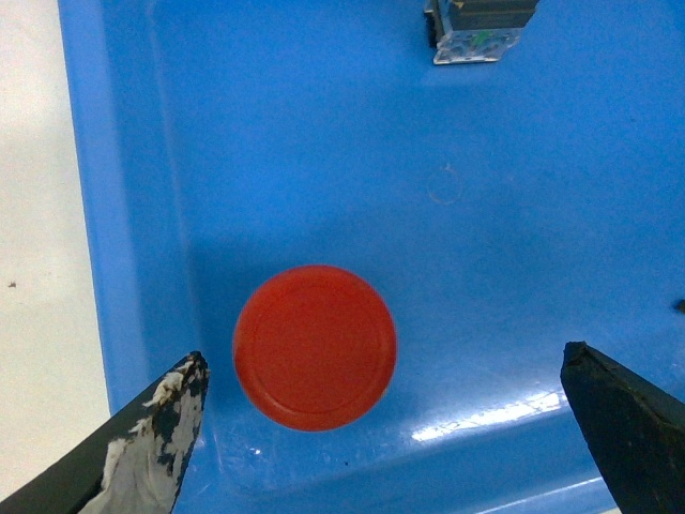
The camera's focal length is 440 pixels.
The side offset from the fingertips to the red button works out to 1.7 centimetres to the left.
